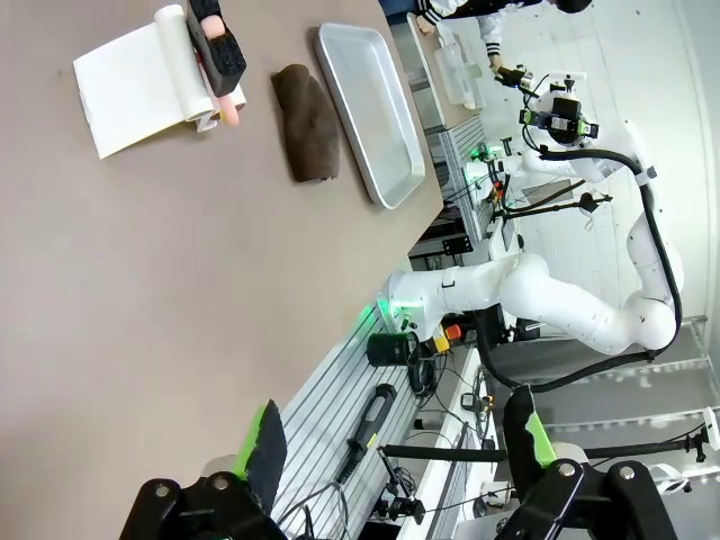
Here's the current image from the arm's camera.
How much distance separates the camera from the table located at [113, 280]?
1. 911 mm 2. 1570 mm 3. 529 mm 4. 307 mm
4.
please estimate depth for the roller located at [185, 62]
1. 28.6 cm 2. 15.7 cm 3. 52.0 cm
1.
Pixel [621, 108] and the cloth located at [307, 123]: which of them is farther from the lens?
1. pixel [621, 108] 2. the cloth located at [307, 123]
1.
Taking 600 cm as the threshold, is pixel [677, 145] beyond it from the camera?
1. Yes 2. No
2.
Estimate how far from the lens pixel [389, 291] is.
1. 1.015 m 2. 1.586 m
1.
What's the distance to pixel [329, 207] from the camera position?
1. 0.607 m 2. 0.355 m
1.
